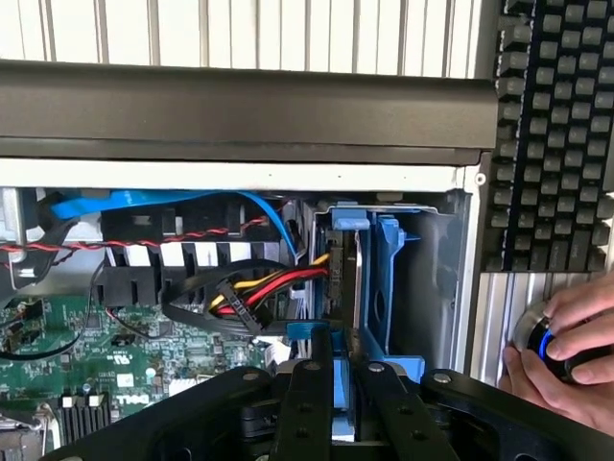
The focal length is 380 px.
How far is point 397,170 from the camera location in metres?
0.16

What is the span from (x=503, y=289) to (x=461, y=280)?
227mm

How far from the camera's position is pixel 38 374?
31.6cm

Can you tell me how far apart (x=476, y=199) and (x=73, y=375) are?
13.47 inches

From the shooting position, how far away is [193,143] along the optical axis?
0.15 m

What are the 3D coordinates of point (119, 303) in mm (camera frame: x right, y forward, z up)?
(-117, 235, -43)

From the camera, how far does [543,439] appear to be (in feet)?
0.25

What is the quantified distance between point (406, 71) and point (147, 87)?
0.811ft

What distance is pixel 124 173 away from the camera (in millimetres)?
150

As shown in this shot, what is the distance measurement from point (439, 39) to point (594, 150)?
160 millimetres

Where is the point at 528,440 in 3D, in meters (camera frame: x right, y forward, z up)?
(0.048, 0.081, -0.044)

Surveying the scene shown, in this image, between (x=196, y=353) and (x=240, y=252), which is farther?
(x=196, y=353)

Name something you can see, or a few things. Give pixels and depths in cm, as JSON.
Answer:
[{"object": "disk", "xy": [336, 279], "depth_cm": 17.7}]

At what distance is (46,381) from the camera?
1.043ft

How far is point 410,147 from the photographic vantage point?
0.518ft

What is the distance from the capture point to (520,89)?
0.967ft

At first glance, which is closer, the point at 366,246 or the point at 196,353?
the point at 366,246

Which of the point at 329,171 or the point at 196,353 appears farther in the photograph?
the point at 196,353
